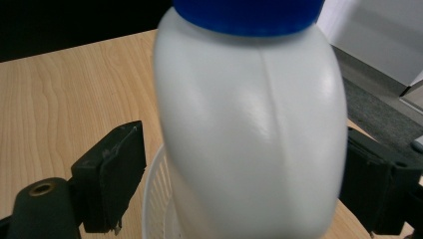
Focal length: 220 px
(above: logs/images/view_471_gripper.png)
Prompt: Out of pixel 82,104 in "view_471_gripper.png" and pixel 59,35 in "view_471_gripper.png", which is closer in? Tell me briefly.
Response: The closer one is pixel 82,104 in "view_471_gripper.png".

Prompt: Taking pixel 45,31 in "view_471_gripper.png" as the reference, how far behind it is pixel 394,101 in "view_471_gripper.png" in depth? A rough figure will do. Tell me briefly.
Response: It's 261 mm deeper.

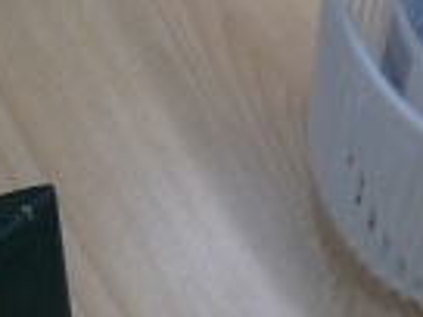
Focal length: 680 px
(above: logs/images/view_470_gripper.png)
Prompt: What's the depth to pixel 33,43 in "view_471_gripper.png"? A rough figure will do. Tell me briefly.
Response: Looks like 987 mm.

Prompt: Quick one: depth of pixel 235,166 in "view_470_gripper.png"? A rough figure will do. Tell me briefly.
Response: Somewhere near 264 mm.

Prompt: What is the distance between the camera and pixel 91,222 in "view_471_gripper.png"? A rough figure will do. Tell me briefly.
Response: About 64 mm.

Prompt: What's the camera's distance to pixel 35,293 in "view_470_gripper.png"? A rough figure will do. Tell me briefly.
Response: That's 84 mm.

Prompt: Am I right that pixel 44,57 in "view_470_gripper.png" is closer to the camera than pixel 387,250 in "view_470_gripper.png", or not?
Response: No

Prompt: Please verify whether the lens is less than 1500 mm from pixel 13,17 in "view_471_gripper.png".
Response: Yes

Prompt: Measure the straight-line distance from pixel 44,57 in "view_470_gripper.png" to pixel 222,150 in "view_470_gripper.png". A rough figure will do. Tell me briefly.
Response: Looks like 96 mm.

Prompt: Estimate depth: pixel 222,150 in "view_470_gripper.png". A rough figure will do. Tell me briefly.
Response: Looks like 270 mm.

